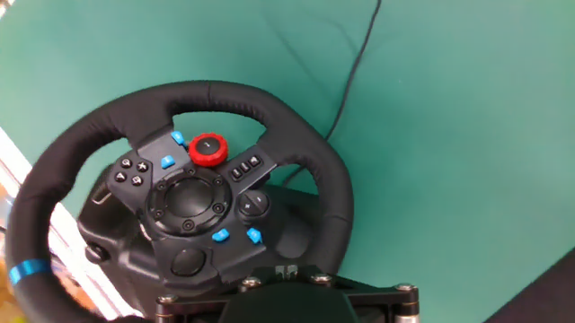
Query: How far off is pixel column 403, row 110 from whoever took this picture? Report lengths in centimetres. No need to be exact.
Result: Roughly 47 cm.
Query: From where this photo was taken, how far away is pixel column 503, row 284? Report lengths in centimetres. No need to be exact.
Result: Roughly 46 cm.
Query: Say the depth of pixel column 230, row 140. Report lengths in centimetres. No need to be exact.
Result: Roughly 51 cm.
Query: Assess if pixel column 312, row 170 is at a larger distance from the camera than pixel column 421, row 84. Return a boolean.
Result: False
